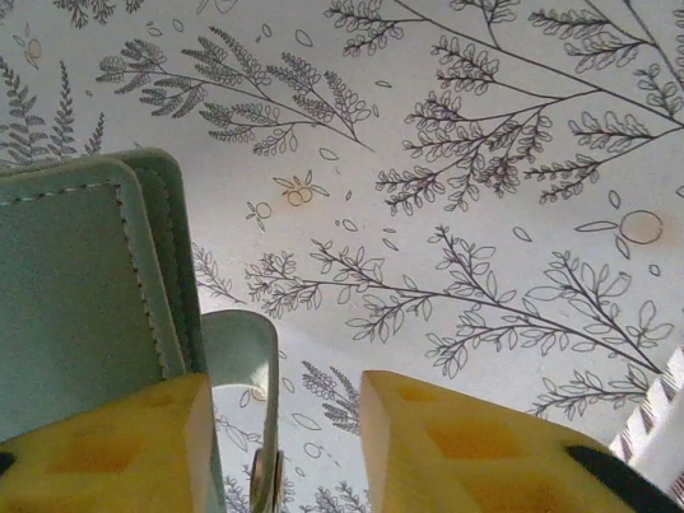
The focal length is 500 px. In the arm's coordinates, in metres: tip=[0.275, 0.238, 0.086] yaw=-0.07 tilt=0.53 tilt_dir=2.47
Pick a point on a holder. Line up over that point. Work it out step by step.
Holder: at (9, 297)
Going straight down, the gripper lands at: (382, 285)
Gap right in the image ≈ -0.029 m
Gap up in the image ≈ 0.025 m (as if seen from straight overhead; perspective puts the point's pixel below the landing spot)
Image right, in the arm's axes = (cos(yaw), sin(yaw)) = (cos(-0.07), sin(-0.07)) = (0.998, -0.070)
Image up, in the arm's axes = (-sin(yaw), cos(yaw)) = (0.070, 0.998)
Move = gap right · image right + gap up · image up = -0.029 · (0.998, -0.070) + 0.025 · (0.070, 0.998) = (-0.027, 0.027) m
Goal = tip + move = (0.275, 0.238) + (-0.027, 0.027) = (0.248, 0.265) m
Length of the move = √((-0.027)² + 0.027²) = 0.038 m
Already lined up (within 0.02 m)? 0.038 ≥ 0.02, so no
